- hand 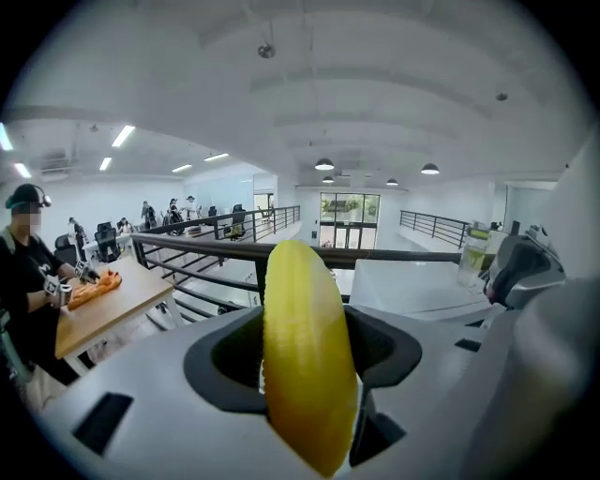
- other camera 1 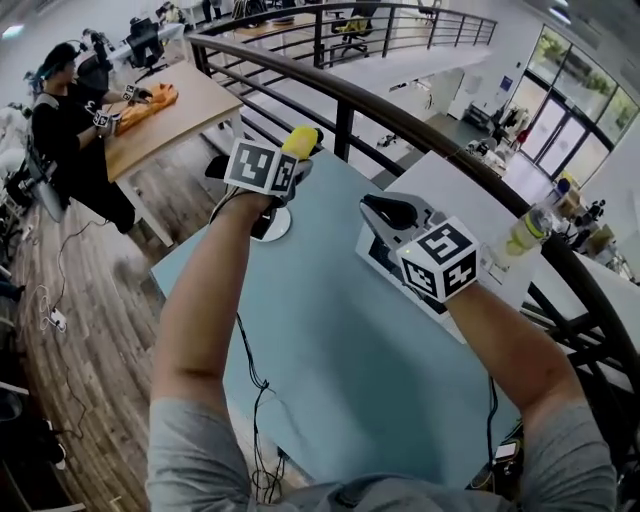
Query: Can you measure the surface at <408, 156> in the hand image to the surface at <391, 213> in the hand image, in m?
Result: 3.24 m.
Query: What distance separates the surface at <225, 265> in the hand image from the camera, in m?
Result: 2.52 m.
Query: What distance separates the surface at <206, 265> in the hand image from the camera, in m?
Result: 2.08 m.
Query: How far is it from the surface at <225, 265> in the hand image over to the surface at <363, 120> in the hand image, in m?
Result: 4.79 m.
